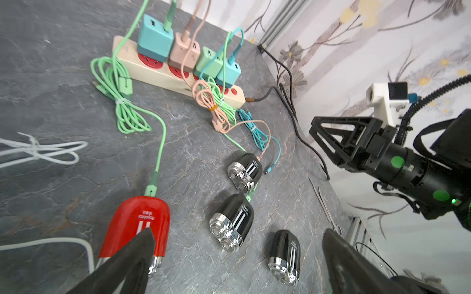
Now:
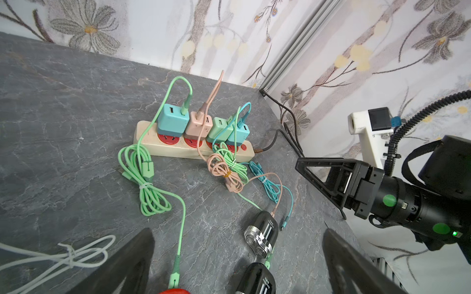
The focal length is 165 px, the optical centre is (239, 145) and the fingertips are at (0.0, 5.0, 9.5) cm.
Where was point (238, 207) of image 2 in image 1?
[224, 147]
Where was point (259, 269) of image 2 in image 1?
[240, 199]
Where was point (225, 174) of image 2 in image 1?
[211, 107]
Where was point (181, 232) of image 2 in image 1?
[160, 152]
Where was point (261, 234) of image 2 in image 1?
[245, 171]
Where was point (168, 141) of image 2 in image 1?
[150, 63]
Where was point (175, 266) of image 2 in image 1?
[152, 179]
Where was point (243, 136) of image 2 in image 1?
[234, 76]
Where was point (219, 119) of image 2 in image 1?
[208, 50]
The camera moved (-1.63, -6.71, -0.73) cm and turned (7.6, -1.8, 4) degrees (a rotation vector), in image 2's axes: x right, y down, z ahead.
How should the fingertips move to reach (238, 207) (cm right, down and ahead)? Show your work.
Match in image 1: (224, 147)
Lens distortion: small, but non-square pixels can throw off triangulation
Estimated depth ≈ 32.8 cm
Right of the camera ≈ -0.2 cm
Down from the camera ≈ 11.6 cm
Offset = (right, down, depth) - fingertips = (-0.2, 11.6, 32.8) - (0.0, 5.0, 9.5) = (-0.2, 6.6, 23.3) cm
If I closed now, would that point be between the fingertips? no
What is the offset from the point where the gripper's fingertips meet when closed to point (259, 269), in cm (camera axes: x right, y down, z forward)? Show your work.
Match in image 1: (240, 199)
Lens distortion: small, but non-square pixels can throw off triangulation
Estimated depth ≈ 25.2 cm
Right of the camera ≈ 3.1 cm
Down from the camera ≈ 17.8 cm
Offset = (right, down, depth) - fingertips = (3.1, 17.8, 25.2) - (0.0, 5.0, 9.5) = (3.1, 12.8, 15.7) cm
If I closed now, would that point be between the fingertips? no
